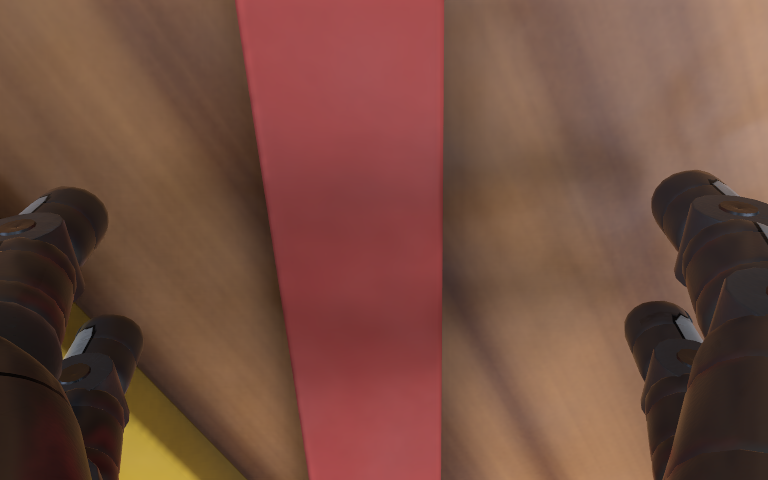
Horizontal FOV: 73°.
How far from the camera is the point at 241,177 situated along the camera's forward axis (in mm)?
147

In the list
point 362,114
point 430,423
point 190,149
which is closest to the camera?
point 362,114

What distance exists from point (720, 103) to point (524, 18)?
5.8 cm

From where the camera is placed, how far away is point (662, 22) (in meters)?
0.13

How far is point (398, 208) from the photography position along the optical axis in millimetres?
132

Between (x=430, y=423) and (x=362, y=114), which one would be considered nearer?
(x=362, y=114)

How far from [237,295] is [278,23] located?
8.5 cm

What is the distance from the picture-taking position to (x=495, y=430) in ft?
0.62

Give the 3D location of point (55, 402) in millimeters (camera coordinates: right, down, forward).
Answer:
(-40, 20, 63)

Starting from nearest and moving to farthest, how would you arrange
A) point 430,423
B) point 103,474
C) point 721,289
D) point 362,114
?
point 721,289
point 103,474
point 362,114
point 430,423

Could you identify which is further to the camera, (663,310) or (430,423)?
(430,423)

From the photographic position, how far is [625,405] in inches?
7.31

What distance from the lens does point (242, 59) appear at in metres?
0.13

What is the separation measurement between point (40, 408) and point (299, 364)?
9.6cm

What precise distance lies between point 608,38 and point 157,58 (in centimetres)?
11.4

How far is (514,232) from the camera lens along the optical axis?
0.15 meters

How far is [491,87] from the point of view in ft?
0.45

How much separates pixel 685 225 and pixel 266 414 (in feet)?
0.48

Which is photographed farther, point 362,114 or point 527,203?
point 527,203

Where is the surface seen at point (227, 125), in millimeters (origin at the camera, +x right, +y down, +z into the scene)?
(-42, -31, 140)

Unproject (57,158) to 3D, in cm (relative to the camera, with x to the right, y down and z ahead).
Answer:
(-9.0, -2.2, 14.4)

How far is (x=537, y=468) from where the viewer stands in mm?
199

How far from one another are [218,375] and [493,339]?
94mm
